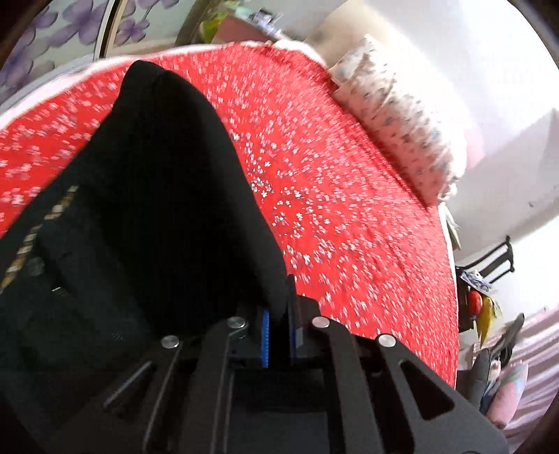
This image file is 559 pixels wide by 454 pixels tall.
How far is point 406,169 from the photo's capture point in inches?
30.60

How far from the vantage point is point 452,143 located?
649 millimetres

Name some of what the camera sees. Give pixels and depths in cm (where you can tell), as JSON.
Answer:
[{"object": "zipper", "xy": [51, 213]}, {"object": "red flowered bedspread", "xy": [342, 195], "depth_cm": 41.7}, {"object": "flowered pillow", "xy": [401, 115], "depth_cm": 64.9}]

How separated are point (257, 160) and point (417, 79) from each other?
97.2 centimetres

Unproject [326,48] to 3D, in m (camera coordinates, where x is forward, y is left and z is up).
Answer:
(0.991, -0.305, 1.149)

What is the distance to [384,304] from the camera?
13.63 inches

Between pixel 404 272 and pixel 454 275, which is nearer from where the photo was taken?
pixel 404 272

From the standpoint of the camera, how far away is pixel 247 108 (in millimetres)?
358

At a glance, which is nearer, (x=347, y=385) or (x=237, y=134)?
(x=347, y=385)

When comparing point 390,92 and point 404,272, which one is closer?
point 404,272

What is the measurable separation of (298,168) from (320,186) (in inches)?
2.14

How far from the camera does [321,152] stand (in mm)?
448

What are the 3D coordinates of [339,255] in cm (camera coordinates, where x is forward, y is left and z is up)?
(32.9, -9.7, -4.4)

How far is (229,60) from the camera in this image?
0.410 meters

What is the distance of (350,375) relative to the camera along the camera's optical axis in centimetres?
4.9

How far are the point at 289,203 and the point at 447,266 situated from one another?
94.0cm

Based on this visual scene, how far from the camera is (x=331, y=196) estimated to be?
0.389 metres

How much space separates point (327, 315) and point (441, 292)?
62.2 cm
